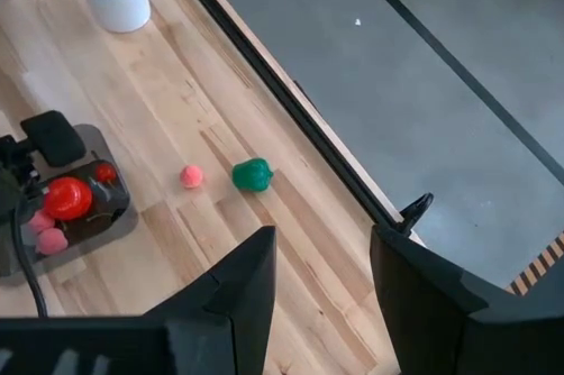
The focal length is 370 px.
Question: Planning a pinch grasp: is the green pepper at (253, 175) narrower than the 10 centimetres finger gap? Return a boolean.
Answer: true

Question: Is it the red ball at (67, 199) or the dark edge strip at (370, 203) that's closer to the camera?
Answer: The red ball is closer to the camera.

